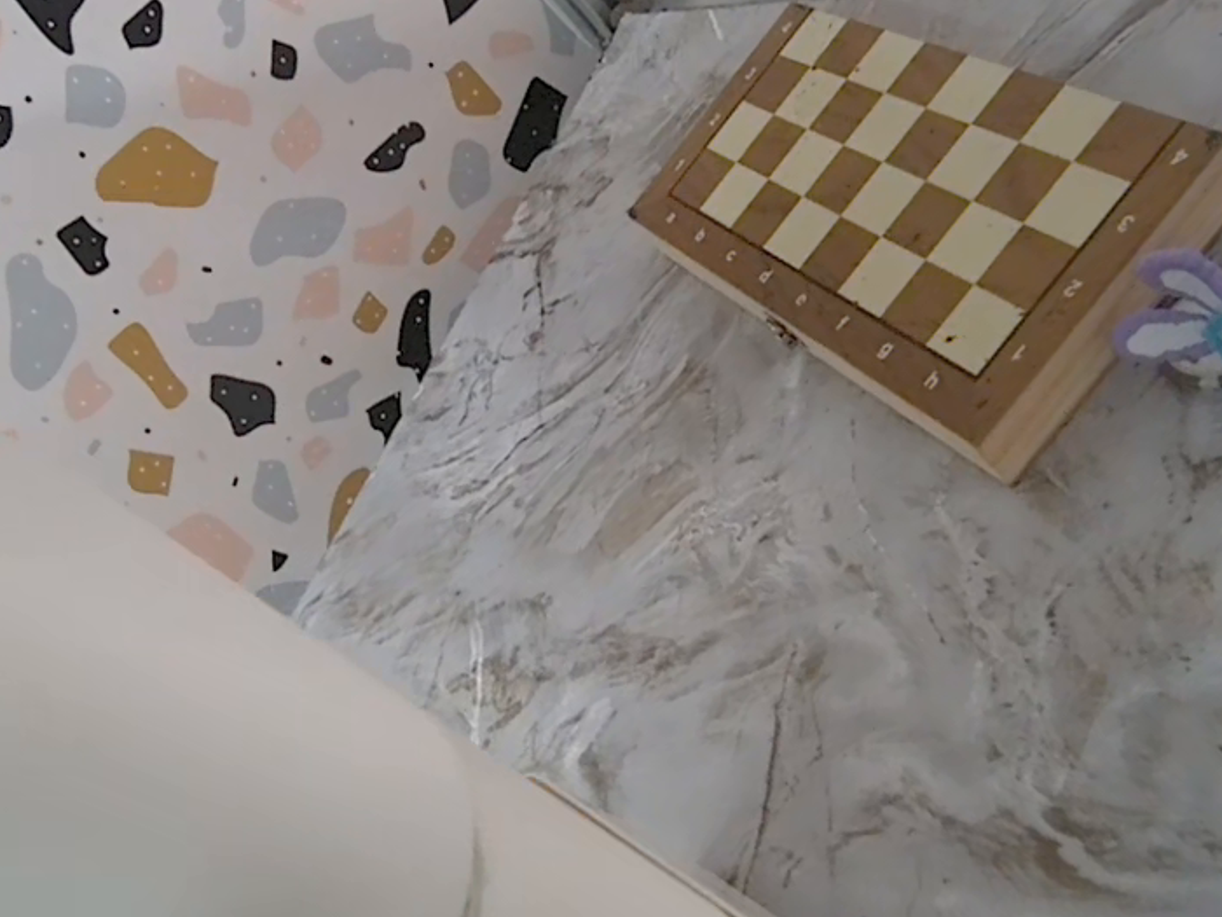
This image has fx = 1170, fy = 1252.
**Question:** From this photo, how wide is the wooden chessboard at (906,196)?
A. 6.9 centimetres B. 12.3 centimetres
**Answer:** B. 12.3 centimetres

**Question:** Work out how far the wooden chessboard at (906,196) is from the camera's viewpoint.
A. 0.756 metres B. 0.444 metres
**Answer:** B. 0.444 metres

